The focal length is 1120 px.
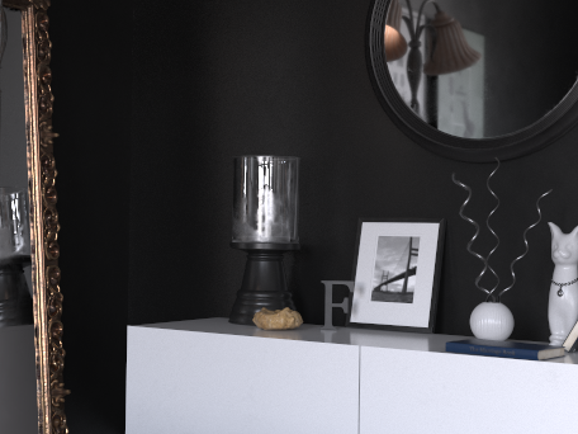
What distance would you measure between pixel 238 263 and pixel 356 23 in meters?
1.05

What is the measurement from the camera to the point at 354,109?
4267 mm

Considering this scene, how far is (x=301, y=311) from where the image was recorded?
437 cm

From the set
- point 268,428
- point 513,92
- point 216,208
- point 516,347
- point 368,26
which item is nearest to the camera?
point 516,347

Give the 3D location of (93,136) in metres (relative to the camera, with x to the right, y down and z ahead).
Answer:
(-0.81, -0.33, 4.61)

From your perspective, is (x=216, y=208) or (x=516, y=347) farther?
(x=216, y=208)

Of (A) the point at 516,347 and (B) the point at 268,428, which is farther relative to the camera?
(B) the point at 268,428

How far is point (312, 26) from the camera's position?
14.3 ft

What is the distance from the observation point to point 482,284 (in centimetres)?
400

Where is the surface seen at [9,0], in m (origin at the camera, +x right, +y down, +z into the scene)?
(-1.04, -0.81, 4.11)

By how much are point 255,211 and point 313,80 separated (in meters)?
0.59

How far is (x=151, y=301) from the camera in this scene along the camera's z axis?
475cm

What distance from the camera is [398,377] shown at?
343 cm

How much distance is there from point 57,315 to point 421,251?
4.51 ft

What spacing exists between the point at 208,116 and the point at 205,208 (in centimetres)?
38

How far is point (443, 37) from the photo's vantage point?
13.3ft

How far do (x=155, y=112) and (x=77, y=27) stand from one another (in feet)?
1.63

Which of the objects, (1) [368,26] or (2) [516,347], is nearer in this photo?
(2) [516,347]

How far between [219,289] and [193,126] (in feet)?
2.26

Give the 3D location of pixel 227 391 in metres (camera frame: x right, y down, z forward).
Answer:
(-0.21, 0.58, 3.75)

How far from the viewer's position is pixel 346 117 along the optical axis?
4.28 metres

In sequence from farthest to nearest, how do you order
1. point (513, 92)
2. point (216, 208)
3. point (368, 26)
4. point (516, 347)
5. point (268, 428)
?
point (216, 208), point (368, 26), point (513, 92), point (268, 428), point (516, 347)

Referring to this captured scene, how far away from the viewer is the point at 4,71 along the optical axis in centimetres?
409
